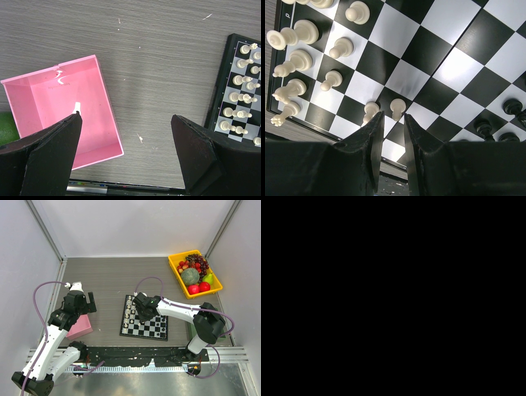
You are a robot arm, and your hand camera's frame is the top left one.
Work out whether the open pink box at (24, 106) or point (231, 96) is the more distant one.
Point (231, 96)

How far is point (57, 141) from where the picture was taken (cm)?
9.9cm

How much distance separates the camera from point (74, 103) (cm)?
32.0cm

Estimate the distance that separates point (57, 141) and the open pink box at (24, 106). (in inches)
8.9in

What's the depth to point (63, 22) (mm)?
315mm

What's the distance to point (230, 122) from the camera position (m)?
0.328m

